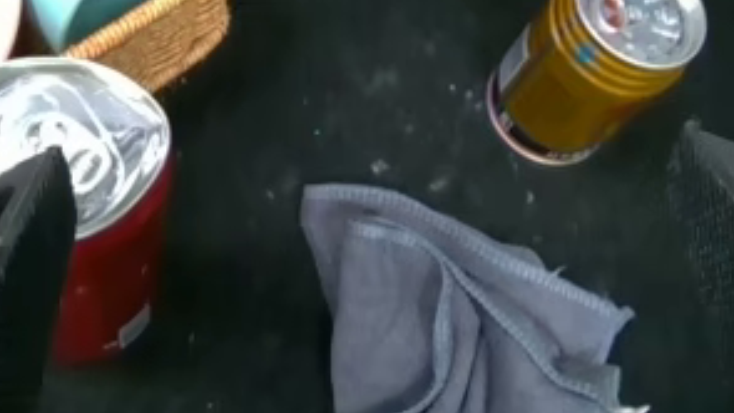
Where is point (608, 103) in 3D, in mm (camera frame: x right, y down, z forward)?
(103, -44, 353)

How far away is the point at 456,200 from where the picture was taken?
1.275ft

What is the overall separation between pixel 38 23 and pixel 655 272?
0.30m

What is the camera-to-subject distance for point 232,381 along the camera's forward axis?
0.33m

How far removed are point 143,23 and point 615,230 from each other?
0.25 meters

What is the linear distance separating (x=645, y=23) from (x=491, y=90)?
3.52 inches

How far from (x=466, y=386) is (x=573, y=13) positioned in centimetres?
15.9

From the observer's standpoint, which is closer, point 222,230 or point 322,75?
point 222,230

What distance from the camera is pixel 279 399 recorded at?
13.15 inches

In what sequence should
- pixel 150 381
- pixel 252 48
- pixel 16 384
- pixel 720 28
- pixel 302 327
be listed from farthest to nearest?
pixel 720 28 > pixel 252 48 > pixel 302 327 > pixel 150 381 > pixel 16 384

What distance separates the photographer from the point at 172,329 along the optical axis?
1.090 ft

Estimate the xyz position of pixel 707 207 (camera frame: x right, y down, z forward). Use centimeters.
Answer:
(4.5, 0.0, 11.0)

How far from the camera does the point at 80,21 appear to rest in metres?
0.31

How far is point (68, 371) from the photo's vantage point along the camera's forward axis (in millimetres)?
315

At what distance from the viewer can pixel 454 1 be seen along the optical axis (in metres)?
0.43

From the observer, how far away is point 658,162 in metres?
0.43

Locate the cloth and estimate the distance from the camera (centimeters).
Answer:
[483, 399], 32.5 centimeters

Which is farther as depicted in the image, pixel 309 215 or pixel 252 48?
pixel 252 48
